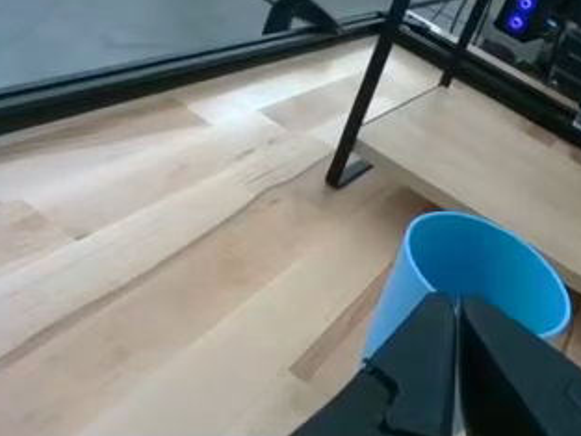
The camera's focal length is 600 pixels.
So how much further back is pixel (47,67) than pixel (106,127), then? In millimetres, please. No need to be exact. 1540
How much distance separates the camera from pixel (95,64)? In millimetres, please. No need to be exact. 2018
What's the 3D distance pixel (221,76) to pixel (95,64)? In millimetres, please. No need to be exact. 1678
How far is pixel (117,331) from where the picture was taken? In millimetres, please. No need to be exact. 286
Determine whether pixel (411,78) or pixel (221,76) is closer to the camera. pixel (221,76)
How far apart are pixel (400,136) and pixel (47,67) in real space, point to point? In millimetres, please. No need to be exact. 1717
